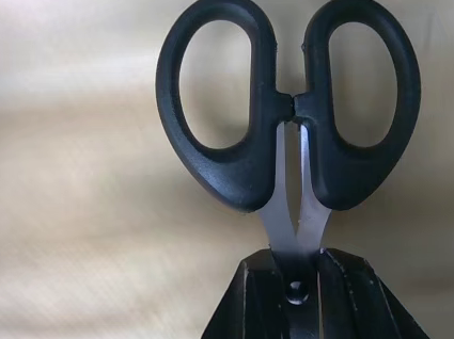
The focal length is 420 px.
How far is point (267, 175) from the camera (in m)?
0.091
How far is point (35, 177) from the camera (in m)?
0.135
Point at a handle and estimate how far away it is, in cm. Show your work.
Position in the image: (238, 173)
Endpoints: (197, 1), (253, 210)
Span in the image = sqrt((253 - 197)^2 + (210 - 1)^2) = 216 px
Physical span: about 5.0 cm
Distance from the camera = focal length * physical span / span in the image = 420 * 5.0 / 216 = 9.7 cm
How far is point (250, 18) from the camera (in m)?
0.093
